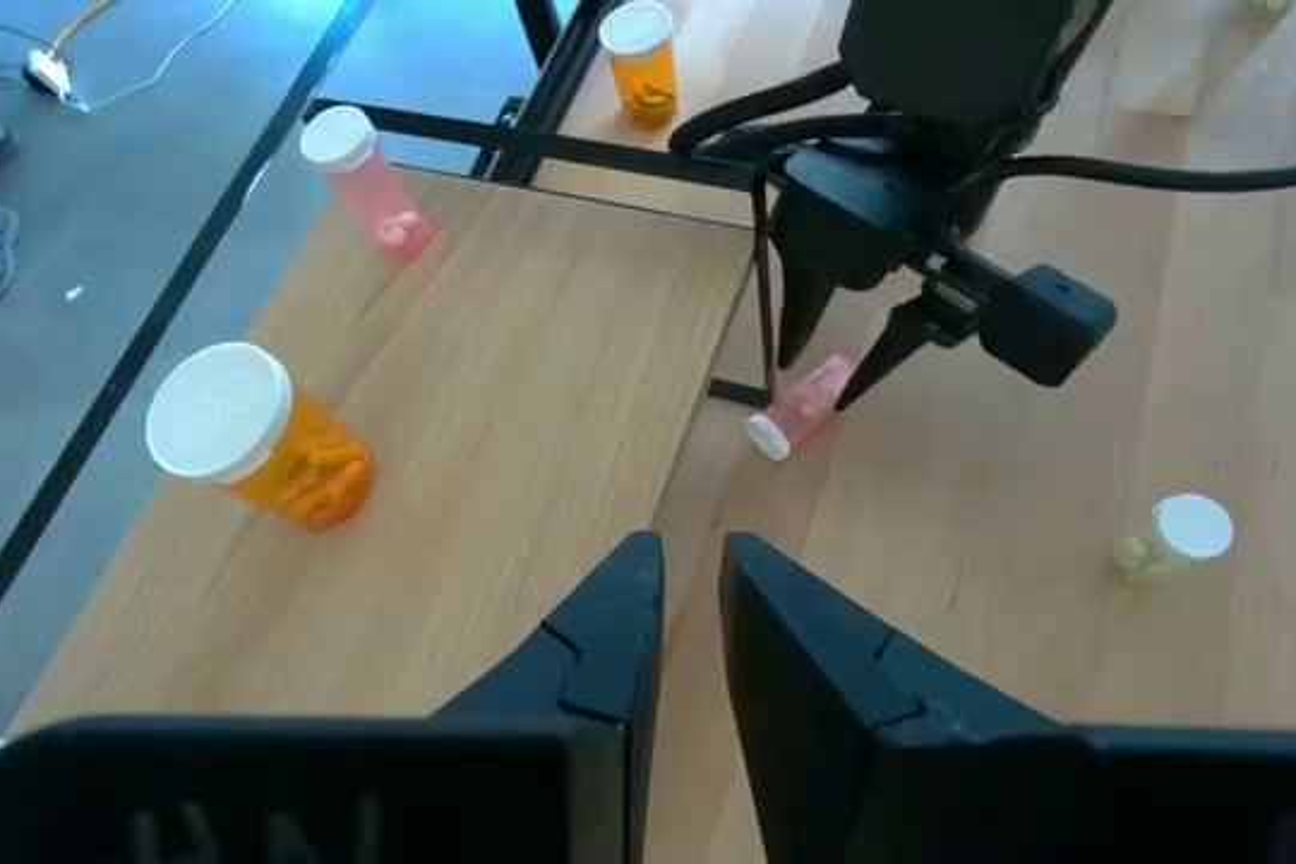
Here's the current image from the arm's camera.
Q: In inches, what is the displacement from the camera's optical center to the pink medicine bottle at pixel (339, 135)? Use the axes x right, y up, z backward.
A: [-4.0, 4.4, -11.1]
